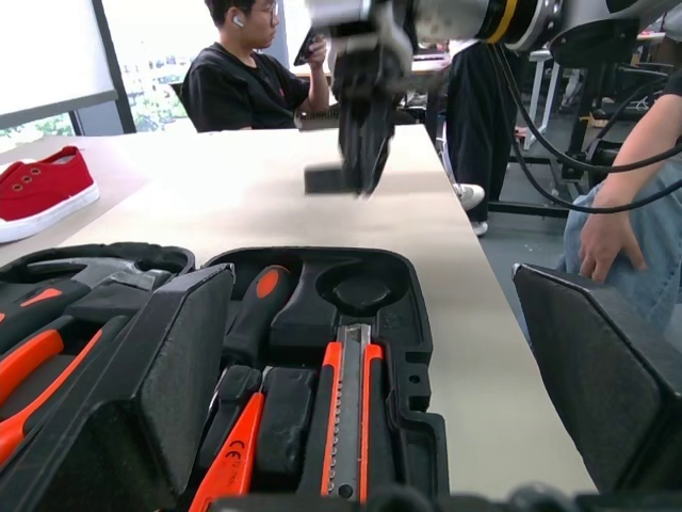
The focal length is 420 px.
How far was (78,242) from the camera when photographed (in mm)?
368

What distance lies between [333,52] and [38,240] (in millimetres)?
326

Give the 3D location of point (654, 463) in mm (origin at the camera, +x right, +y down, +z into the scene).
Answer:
(45, 30, 61)

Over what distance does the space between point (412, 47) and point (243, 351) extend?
238 millimetres

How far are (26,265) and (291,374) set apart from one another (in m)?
0.235

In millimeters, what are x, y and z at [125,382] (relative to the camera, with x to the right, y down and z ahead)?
(-30, 17, 58)

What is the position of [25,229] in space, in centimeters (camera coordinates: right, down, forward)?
(-30.3, -2.7, 39.9)

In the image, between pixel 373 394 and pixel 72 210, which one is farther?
pixel 72 210

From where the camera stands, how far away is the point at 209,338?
0.086 metres

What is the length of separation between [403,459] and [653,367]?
112 millimetres

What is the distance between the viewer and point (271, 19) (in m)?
1.155

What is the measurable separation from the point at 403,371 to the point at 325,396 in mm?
37

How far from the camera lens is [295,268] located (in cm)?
28.8

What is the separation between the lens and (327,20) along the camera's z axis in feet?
0.825

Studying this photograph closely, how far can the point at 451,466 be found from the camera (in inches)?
6.57

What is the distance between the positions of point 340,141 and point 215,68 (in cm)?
94.6

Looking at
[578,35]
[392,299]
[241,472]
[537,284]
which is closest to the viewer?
[537,284]

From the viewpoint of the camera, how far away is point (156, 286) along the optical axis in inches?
10.54

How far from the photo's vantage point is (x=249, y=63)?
1.233 meters

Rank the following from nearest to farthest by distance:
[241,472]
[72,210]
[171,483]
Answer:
[171,483] < [241,472] < [72,210]

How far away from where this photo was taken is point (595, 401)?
7.1 centimetres
